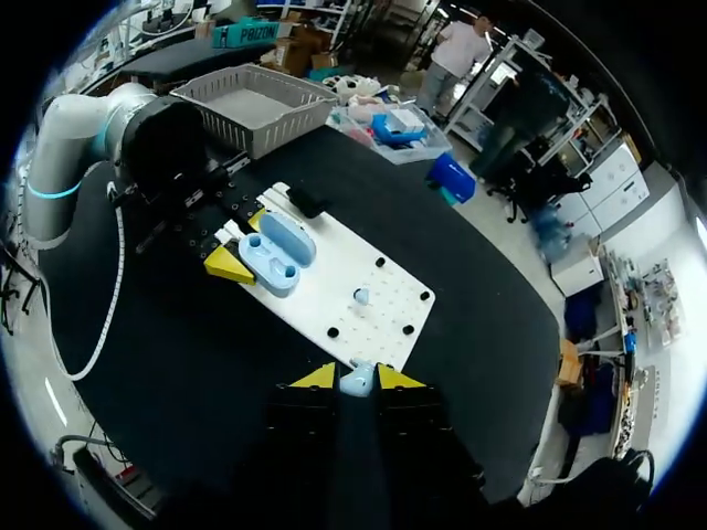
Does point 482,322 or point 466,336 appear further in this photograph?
point 482,322

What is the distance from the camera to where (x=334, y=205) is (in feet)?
1.165

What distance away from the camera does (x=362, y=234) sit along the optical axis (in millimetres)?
350

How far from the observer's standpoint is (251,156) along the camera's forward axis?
1.094ft

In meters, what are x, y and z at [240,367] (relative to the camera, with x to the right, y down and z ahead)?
(-0.133, 0.101, 0.224)

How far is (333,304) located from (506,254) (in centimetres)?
205.0

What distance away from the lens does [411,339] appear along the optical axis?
30.0 centimetres

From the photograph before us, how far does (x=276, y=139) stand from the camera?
13.59 inches

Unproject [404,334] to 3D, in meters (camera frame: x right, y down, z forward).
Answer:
(0.062, 0.076, 0.299)

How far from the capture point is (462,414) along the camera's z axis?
0.285m

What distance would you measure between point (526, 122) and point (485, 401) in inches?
79.98

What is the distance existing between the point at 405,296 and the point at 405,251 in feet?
0.268

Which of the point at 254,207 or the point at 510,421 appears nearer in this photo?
the point at 254,207

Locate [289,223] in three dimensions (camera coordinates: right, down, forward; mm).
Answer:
(-46, -36, 148)

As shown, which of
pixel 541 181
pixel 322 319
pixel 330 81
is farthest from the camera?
pixel 541 181

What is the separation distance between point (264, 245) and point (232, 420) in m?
0.202

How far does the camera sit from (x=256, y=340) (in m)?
0.243

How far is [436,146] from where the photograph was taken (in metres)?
0.727

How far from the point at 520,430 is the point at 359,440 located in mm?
348

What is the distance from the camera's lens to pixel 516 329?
1.290 feet

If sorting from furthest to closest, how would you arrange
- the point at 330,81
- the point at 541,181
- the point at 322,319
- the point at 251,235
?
the point at 541,181
the point at 330,81
the point at 322,319
the point at 251,235

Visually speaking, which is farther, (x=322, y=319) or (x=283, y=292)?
(x=322, y=319)

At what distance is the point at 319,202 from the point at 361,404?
0.265 metres
